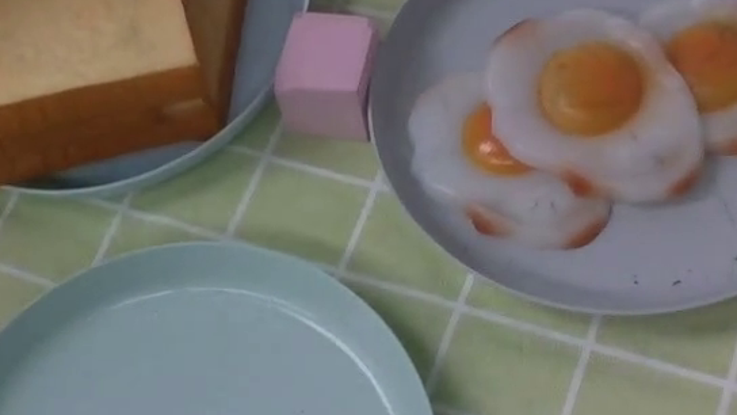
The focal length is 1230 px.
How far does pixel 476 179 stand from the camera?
46.7 cm

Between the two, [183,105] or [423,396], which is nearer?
[423,396]

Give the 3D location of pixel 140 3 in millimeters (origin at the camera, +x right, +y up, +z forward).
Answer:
(-84, 75, 453)

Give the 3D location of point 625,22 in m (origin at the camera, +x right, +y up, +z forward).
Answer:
(0.097, 0.070, 0.476)

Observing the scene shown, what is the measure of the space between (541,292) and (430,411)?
0.061 m

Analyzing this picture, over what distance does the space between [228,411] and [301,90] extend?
0.125 m

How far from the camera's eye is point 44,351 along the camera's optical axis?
1.511 ft

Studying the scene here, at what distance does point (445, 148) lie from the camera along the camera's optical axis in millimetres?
477

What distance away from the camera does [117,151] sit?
0.478 meters

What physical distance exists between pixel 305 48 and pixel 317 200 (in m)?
0.059

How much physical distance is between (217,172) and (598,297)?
0.523 ft

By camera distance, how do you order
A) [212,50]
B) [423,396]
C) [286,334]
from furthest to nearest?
[212,50]
[286,334]
[423,396]

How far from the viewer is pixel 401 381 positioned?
0.426 m

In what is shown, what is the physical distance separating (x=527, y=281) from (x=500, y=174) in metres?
0.045

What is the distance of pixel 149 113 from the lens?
460mm

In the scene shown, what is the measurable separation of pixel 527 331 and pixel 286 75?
0.437ft

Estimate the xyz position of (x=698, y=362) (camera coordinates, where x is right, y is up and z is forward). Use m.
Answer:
(0.113, -0.054, 0.429)

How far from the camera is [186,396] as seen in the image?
44.6 centimetres

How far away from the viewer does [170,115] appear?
46.7cm

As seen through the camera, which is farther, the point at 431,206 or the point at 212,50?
the point at 212,50

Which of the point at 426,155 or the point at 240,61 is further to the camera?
the point at 240,61

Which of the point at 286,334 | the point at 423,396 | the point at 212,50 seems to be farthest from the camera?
the point at 212,50

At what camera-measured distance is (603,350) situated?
1.429 feet
